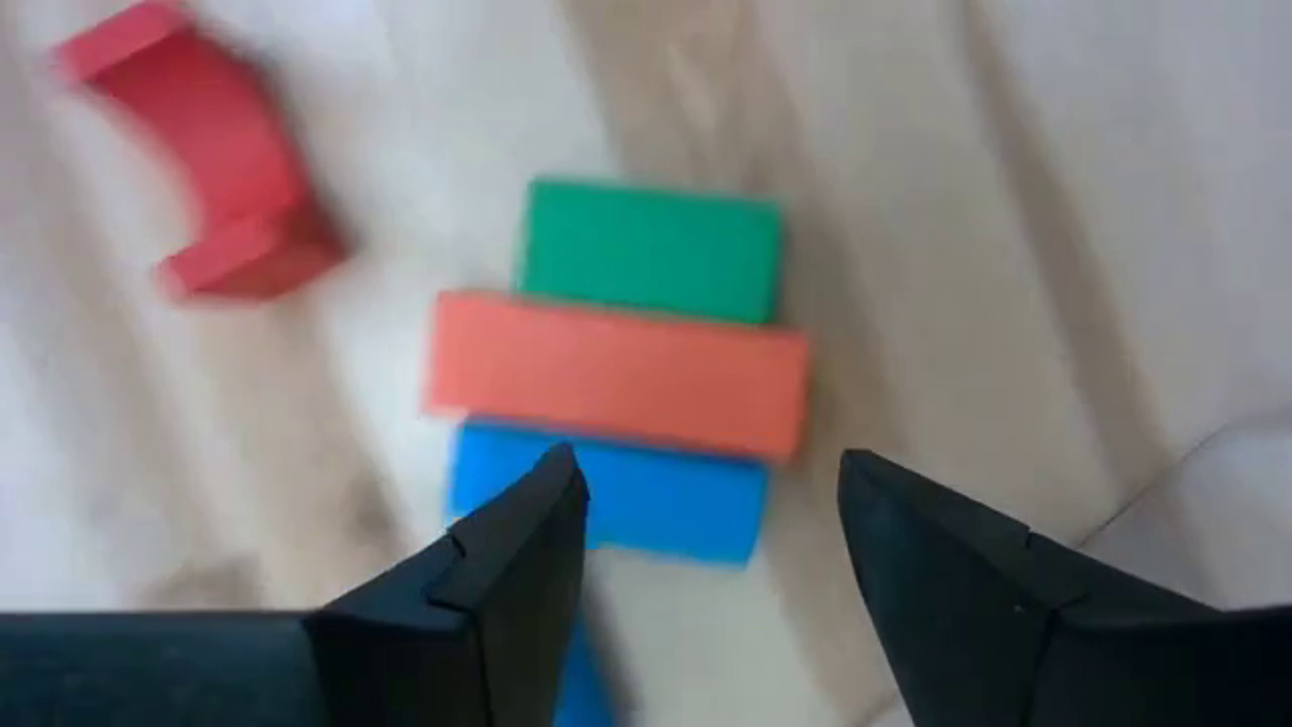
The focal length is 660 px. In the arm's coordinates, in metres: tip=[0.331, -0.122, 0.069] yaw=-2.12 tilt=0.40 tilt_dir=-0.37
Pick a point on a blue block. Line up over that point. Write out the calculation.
Blue block: at (675, 497)
Going straight down, the gripper lands at: (710, 458)
Error right in the image ≈ -0.009 m
Error up in the image ≈ -0.009 m
Image right, in the arm's axes = (cos(yaw), sin(yaw)) = (cos(-2.12), sin(-2.12)) = (-0.522, -0.853)
Image up, in the arm's axes = (-sin(yaw), cos(yaw)) = (0.853, -0.522)
Move = error right · image right + error up · image up = -0.009 · (-0.522, -0.853) + (-0.009) · (0.853, -0.522) = (-0.003, 0.012) m
Target = tip + move = (0.331, -0.122) + (-0.003, 0.012) = (0.328, -0.110) m
Distance to move = √((-0.003)² + 0.012²) = 0.012 m
Lined up before the move (within 0.02 m)? 0.012 < 0.02, so yes
